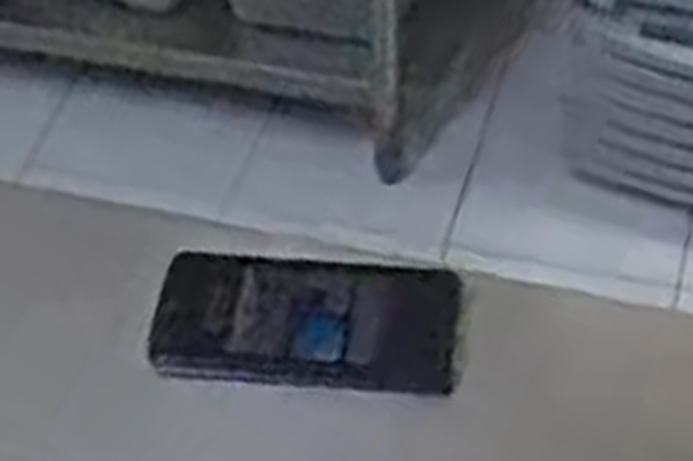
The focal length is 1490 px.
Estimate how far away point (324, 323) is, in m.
0.804
